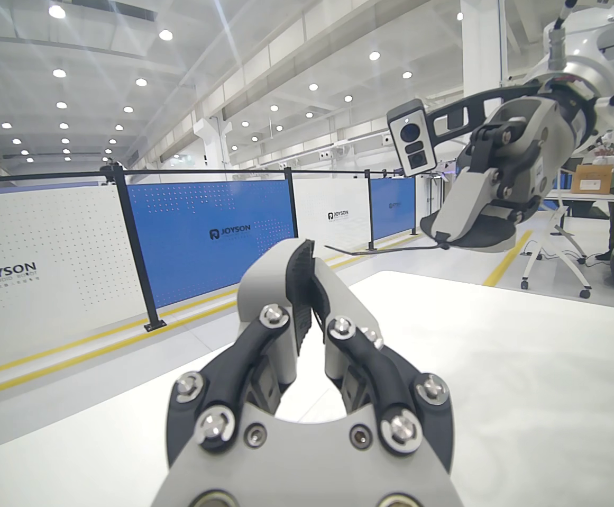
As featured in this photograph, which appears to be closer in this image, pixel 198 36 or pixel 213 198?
pixel 213 198

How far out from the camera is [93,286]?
5.361 feet

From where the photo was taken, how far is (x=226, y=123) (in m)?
5.832

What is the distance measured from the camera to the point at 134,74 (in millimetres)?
4220

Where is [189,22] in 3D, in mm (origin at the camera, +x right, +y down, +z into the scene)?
(-1712, -3353, 3514)

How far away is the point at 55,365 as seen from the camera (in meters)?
1.405

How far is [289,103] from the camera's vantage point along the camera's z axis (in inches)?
222.75

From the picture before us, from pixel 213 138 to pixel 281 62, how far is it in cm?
220.8

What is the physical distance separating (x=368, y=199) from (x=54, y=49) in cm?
499.4

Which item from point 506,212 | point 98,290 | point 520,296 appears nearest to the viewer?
point 506,212

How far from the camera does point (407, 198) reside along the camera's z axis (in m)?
3.902

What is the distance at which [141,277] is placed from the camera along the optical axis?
1781 millimetres

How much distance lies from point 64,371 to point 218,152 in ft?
17.424

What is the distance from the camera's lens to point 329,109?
18.473ft

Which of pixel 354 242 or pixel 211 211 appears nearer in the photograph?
pixel 211 211

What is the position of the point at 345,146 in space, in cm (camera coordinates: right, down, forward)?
(86.8, -240.3, 570.4)

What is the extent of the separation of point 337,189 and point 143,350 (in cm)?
248.3

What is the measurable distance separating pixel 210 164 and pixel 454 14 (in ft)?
17.031

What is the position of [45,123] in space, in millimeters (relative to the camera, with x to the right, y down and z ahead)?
(-5267, -2629, 4727)

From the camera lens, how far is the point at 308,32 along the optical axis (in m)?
3.822

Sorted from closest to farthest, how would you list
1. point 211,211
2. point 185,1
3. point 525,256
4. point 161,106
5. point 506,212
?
point 506,212, point 211,211, point 525,256, point 185,1, point 161,106

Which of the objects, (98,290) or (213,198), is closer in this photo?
(98,290)

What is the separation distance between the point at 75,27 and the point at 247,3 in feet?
7.832
